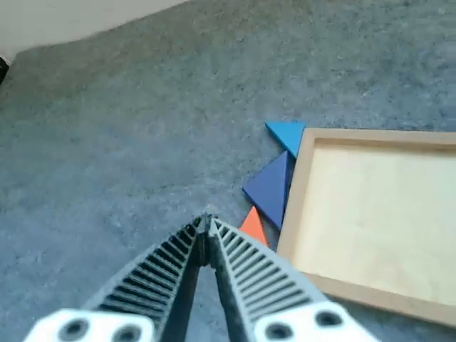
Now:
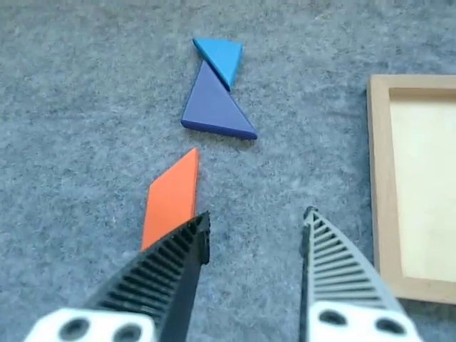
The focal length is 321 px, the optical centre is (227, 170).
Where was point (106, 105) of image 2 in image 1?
[202, 179]
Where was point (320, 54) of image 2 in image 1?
[371, 123]
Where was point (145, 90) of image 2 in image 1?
[231, 165]
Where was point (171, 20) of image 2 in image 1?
[246, 108]
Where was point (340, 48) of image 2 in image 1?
[388, 116]
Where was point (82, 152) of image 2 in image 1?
[188, 215]
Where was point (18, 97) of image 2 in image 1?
[140, 177]
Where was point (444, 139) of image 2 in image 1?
out of view
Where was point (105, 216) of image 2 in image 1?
hidden
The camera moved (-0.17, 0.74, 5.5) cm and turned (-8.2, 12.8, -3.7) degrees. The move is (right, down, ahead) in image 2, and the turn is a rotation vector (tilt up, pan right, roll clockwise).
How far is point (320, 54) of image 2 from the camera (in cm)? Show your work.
In image 1: (371, 123)
Lens distortion: small
Without the rotation = (371, 123) rotated by (8.2, -12.8, 3.7) degrees = (298, 87)
Shift in y = 87 - 54 = 33 px
Pixels from centre = 87 - 170 = -83 px
Depth = (focal length * move down - pixels from centre * move ahead) / shift = (321 * 0.74 - (-83) * 5.5) / 33 = (237.54 - (-456.5)) / 33 = 694.04 / 33 = 21.0 cm
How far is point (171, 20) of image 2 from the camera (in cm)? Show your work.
In image 1: (246, 108)
Lens distortion: small
Without the rotation = (246, 108) rotated by (8.2, -12.8, 3.7) degrees = (179, 57)
Shift in y = 57 - 20 = 37 px
Pixels from centre = 57 - 170 = -113 px
Depth = (focal length * move down - pixels from centre * move ahead) / shift = (321 * 0.74 - (-113) * 5.5) / 37 = (237.54 - (-621.5)) / 37 = 859.04 / 37 = 23.2 cm
